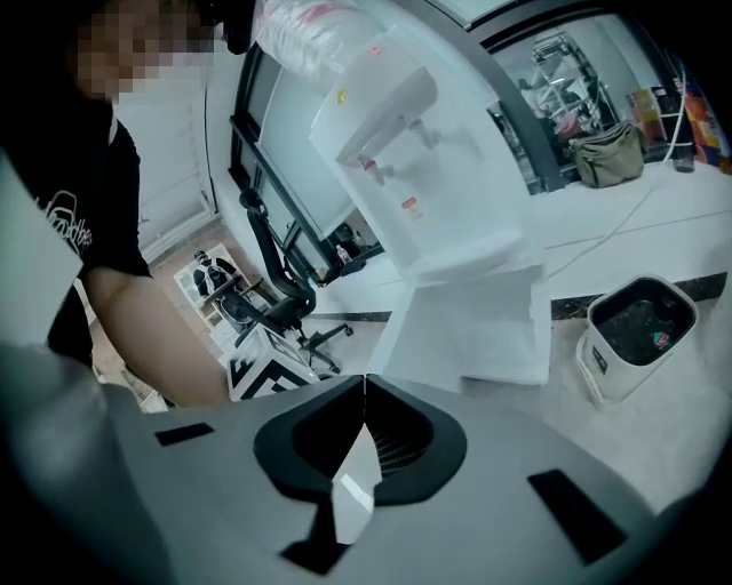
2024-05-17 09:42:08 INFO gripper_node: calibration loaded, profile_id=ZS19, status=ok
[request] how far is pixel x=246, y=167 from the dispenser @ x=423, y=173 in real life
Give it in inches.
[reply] about 112.2 inches
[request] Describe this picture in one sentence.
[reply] A wide-angle view over a grey and black gripper shows an indoor room with a white appliance with taps, a bin, an office chair and a person in a black T-shirt at the left.
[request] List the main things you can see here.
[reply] gripper, person, water dispenser, office chair, bin, bag, patterned cube
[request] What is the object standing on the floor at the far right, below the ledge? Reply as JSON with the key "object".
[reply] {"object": "bin"}
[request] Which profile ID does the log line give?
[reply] ZS19
